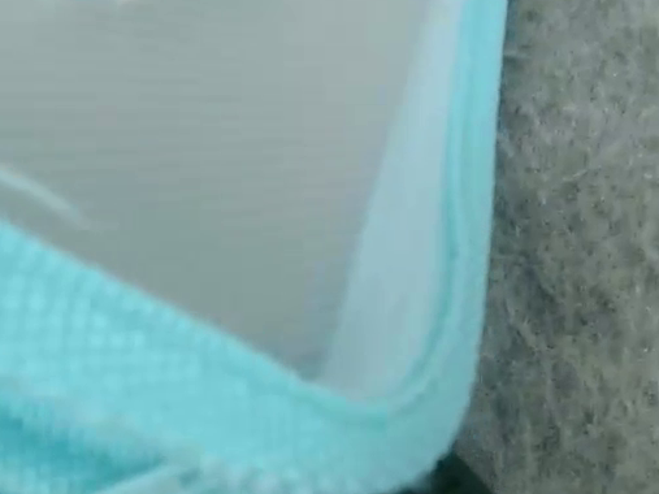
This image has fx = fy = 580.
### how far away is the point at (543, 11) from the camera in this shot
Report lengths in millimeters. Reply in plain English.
The point at (543, 11) has a depth from the camera of 191 millimetres.

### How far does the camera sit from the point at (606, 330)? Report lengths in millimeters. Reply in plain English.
The depth of the point at (606, 330) is 183 millimetres.

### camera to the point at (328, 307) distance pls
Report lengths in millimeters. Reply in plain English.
The depth of the point at (328, 307) is 157 millimetres.

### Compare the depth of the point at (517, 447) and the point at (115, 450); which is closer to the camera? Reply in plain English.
From the camera's viewpoint, the closer of the point at (517, 447) and the point at (115, 450) is the point at (115, 450).

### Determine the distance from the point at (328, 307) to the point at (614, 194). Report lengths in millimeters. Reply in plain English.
Between the point at (328, 307) and the point at (614, 194), the distance is 102 millimetres.

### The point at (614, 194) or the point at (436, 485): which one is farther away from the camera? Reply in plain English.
Of the point at (614, 194) and the point at (436, 485), the more remote from the camera is the point at (614, 194).

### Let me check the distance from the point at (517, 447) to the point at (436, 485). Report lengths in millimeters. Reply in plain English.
The vector from the point at (517, 447) to the point at (436, 485) has a length of 96 millimetres.

